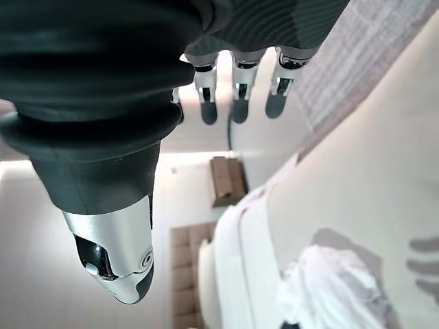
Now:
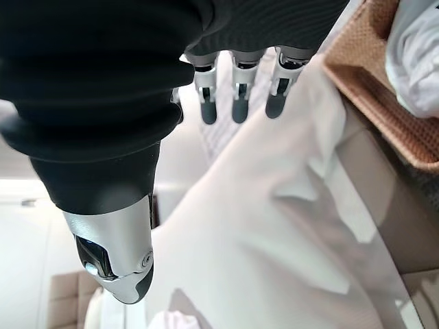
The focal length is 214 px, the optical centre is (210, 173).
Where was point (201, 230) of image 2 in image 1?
[348, 181]
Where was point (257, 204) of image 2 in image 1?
[429, 148]
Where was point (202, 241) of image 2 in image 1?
[351, 191]
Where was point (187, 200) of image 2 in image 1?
[320, 155]
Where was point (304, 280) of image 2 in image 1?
out of view
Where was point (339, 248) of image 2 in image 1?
out of view
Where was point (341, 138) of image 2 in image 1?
out of view
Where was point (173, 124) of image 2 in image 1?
on the gripper
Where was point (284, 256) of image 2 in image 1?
out of view
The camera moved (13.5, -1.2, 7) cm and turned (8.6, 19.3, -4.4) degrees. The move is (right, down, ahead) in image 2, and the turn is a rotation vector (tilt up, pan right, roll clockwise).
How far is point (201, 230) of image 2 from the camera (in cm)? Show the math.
Match in image 1: (348, 181)
Lens distortion: small
Without the rotation = (348, 181) rotated by (-8.6, -19.3, 4.4) degrees = (261, 217)
Shift in x = 261 - 201 = 60 px
Pixels from centre = 261 - 210 = 51 px
Depth = (focal length * move right - pixels from centre * move ahead) / shift = (214 * 13.5 - 51 * 7) / 60 = (2889 - 357) / 60 = 2532 / 60 = 42.2 cm
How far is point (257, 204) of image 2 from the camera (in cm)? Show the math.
Match in image 1: (429, 148)
Lens distortion: small
Without the rotation = (429, 148) rotated by (-8.6, -19.3, 4.4) degrees = (316, 193)
Shift in x = 316 - 257 = 59 px
Pixels from centre = 316 - 210 = 106 px
Depth = (focal length * move right - pixels from centre * move ahead) / shift = (214 * 13.5 - 106 * 7) / 59 = (2889 - 742) / 59 = 2147 / 59 = 36.4 cm
